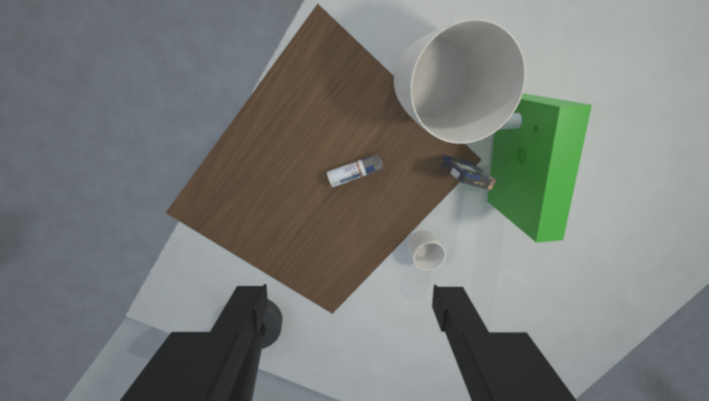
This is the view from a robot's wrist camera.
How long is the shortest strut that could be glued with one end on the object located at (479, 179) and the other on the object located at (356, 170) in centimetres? 8.0
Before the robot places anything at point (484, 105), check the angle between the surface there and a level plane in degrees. 86
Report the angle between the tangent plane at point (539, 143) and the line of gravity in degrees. 0
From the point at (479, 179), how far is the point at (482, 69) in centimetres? 12.4
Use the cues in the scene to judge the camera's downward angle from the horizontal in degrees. 67
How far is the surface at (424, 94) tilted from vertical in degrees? 90
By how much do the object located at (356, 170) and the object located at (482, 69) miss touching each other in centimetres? 6.3
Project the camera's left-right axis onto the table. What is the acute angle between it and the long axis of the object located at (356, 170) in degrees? 19
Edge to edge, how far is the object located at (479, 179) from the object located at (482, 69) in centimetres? 4.5
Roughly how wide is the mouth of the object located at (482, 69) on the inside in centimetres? 10.7
